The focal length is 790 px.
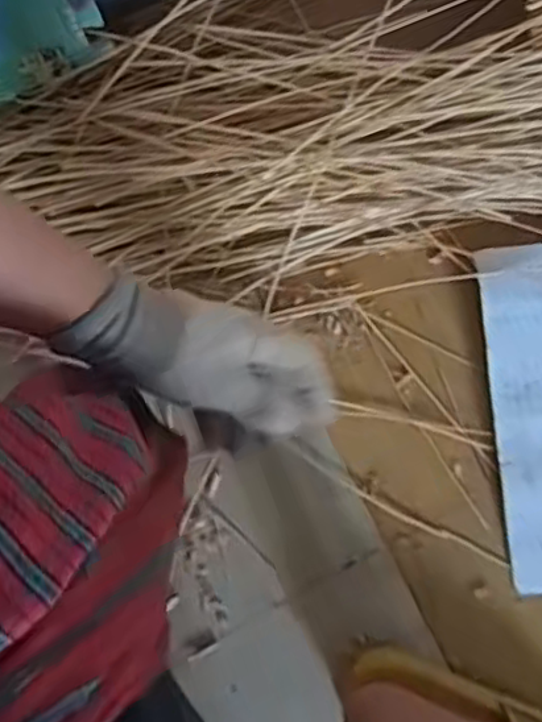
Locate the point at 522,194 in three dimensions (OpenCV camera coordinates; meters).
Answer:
(0.240, -0.161, 0.737)

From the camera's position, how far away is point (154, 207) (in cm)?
73.9

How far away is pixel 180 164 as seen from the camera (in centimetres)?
72.1

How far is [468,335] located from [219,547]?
12.06 inches

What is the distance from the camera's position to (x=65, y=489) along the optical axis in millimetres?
366

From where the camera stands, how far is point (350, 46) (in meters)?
0.697

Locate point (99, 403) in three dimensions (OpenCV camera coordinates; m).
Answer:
(-0.086, 0.018, 0.405)

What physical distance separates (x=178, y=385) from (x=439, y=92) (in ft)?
1.348

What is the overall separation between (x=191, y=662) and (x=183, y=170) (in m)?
0.440

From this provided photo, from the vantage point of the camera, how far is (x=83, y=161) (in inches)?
28.88

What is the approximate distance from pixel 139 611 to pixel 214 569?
1.348 ft

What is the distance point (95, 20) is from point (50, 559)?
547 millimetres

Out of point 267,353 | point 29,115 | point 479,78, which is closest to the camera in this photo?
point 267,353

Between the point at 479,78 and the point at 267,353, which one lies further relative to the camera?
the point at 479,78

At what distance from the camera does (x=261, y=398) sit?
461mm

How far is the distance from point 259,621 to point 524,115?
0.521 metres

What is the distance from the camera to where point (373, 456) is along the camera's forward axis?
31.07 inches

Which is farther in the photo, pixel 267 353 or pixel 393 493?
pixel 393 493

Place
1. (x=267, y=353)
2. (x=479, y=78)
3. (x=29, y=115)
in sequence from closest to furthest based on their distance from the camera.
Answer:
(x=267, y=353)
(x=479, y=78)
(x=29, y=115)

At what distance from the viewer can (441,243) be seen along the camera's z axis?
77.7cm

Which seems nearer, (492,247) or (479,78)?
(479,78)

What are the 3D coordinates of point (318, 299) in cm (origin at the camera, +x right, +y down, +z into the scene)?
(4.7, -6.5, 78.6)

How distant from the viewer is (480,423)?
0.781 m
